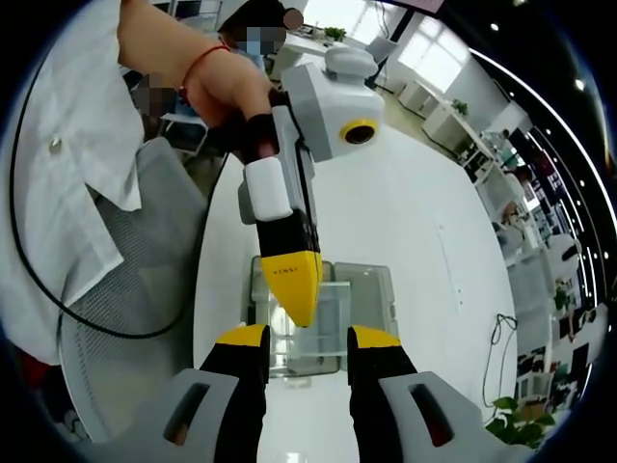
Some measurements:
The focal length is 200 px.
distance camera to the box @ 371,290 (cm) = 31.5
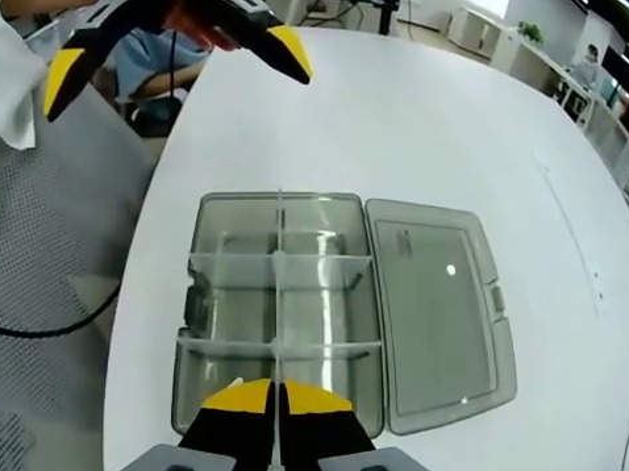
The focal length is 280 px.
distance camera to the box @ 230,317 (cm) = 18.6
